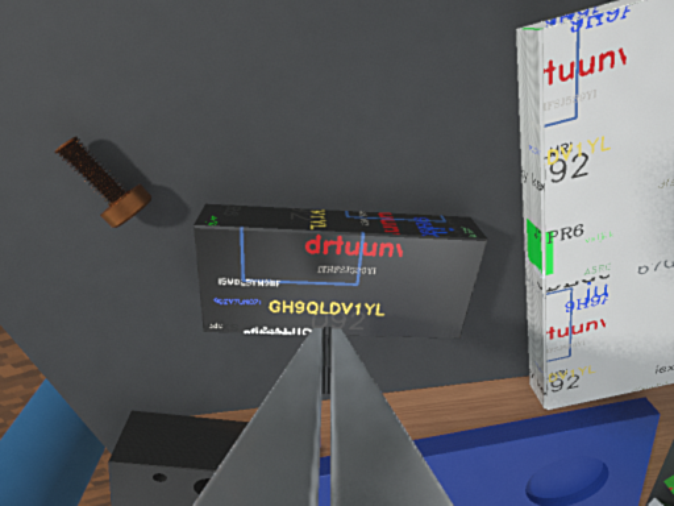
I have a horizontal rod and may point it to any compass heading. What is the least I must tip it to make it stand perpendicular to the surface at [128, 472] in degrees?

roughly 90°

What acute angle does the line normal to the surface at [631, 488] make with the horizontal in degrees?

roughly 90°

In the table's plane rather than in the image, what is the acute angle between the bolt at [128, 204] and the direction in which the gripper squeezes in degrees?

roughly 56°

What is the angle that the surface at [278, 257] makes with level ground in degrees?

roughly 0°

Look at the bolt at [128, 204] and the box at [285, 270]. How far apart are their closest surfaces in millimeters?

roughly 19 millimetres

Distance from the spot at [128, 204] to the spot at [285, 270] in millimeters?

roughly 63 millimetres

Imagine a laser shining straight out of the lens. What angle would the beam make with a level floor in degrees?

roughly 61°

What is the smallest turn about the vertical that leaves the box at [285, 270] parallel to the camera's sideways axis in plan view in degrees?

roughly 4°

